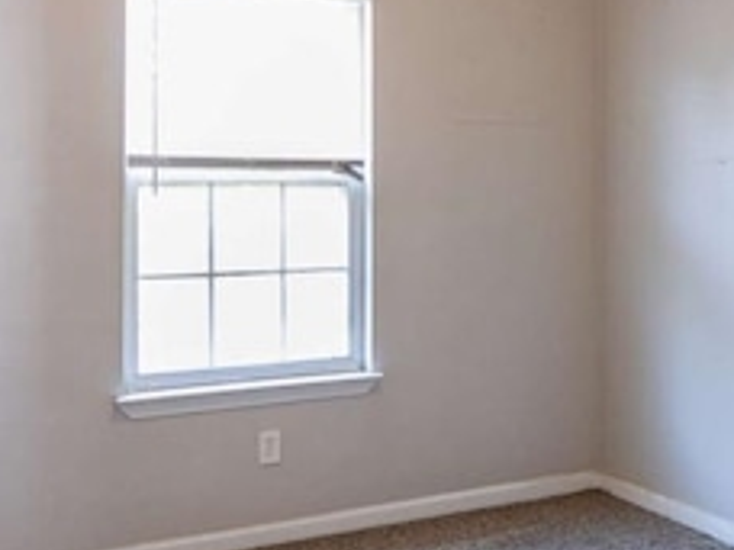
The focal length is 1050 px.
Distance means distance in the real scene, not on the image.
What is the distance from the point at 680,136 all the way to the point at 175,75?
1.76m

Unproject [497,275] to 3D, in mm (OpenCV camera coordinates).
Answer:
(508, -4, 3956)

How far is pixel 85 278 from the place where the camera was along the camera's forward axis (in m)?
3.35

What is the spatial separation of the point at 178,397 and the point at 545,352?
1.43m

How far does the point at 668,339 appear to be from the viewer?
377 centimetres

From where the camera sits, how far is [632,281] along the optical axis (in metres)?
3.96

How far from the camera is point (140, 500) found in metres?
3.48

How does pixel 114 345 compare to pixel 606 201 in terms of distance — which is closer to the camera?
pixel 114 345

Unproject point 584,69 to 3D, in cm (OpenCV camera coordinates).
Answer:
(87, -82, 407)

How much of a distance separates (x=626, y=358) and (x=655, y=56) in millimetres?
1174

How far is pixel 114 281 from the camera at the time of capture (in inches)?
133

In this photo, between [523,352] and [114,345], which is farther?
[523,352]

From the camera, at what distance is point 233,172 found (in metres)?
3.58

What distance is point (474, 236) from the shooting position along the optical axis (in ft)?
12.8

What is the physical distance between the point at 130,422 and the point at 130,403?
0.23 ft

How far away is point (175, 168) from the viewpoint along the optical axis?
137 inches

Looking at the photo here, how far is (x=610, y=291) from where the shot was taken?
161 inches

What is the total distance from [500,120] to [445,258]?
1.88 ft

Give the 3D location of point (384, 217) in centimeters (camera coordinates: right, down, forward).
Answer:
(8, -21, 375)

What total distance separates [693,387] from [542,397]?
2.11ft
